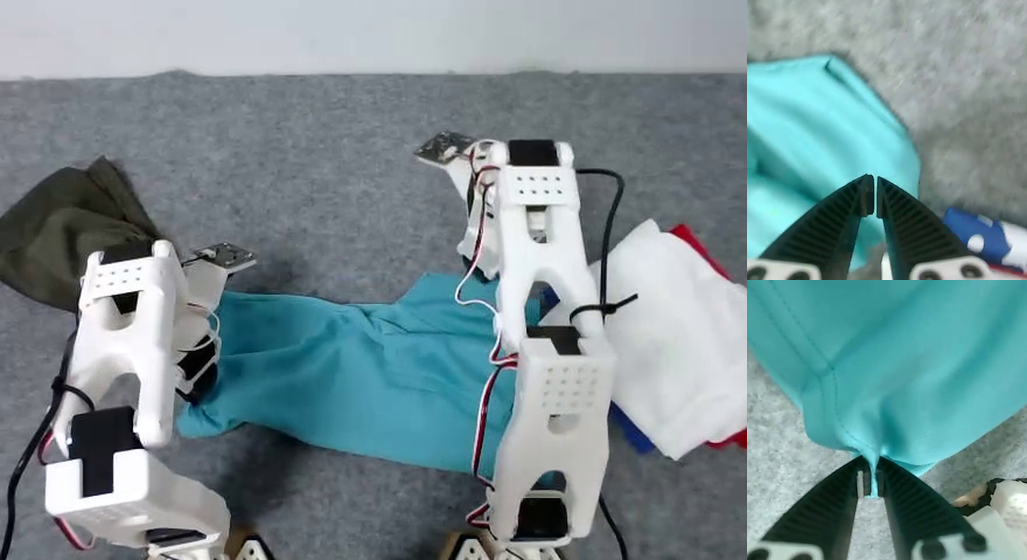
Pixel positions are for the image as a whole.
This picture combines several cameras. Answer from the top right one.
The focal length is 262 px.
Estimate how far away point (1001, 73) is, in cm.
13.4
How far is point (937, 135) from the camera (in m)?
0.151
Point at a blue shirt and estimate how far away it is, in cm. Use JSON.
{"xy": [1004, 239], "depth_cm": 16.0}
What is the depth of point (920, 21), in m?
0.124
